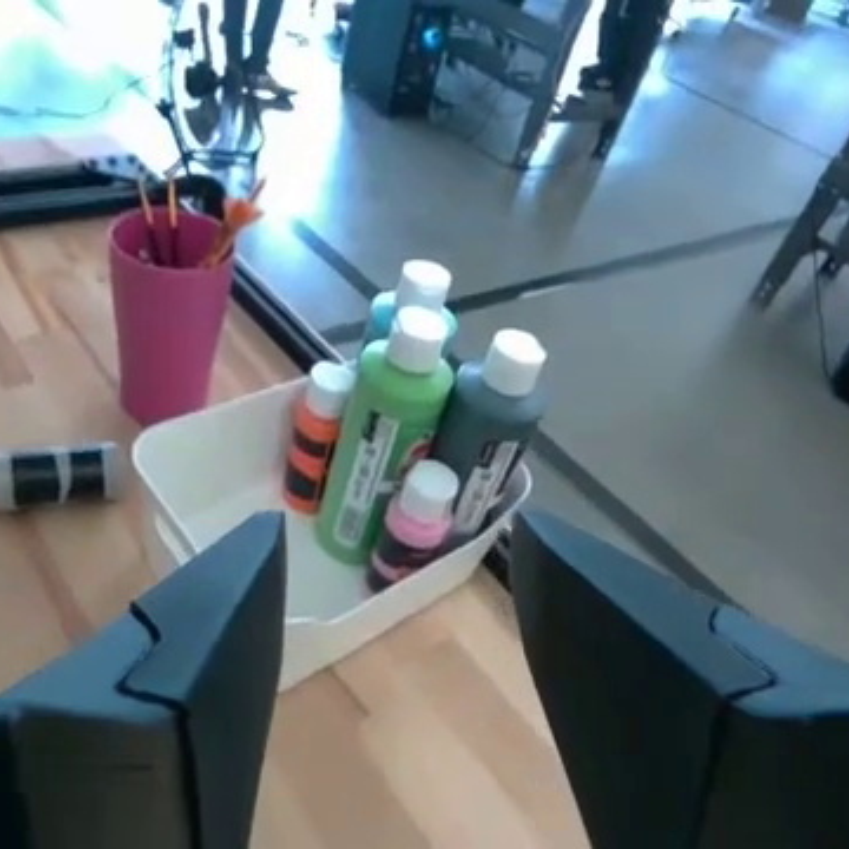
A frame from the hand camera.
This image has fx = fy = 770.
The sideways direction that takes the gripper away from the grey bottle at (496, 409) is left.
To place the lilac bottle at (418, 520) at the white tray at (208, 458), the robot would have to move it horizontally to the left in the image.
